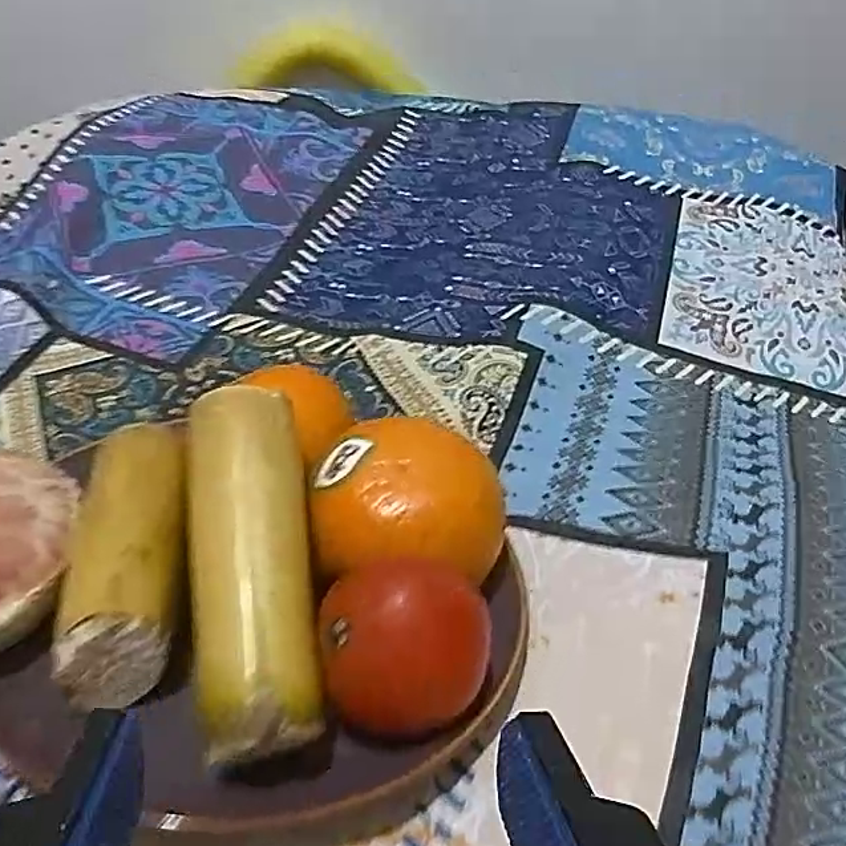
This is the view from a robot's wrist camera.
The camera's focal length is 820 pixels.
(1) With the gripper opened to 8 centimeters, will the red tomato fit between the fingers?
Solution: yes
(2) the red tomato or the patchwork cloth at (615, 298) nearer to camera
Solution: red tomato
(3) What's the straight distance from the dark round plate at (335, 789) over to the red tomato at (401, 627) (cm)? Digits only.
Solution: 4.6
